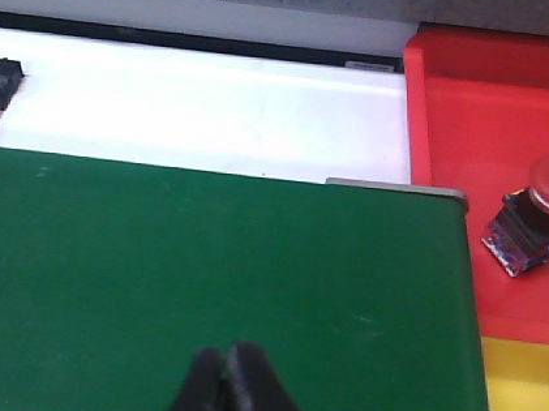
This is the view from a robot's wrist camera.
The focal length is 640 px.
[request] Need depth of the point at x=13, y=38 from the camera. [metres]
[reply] Around 0.492 m.
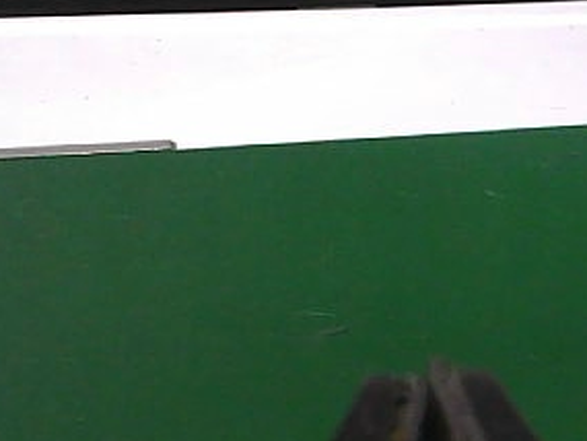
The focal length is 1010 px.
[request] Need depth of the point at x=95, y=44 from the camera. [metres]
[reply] Around 0.540 m.
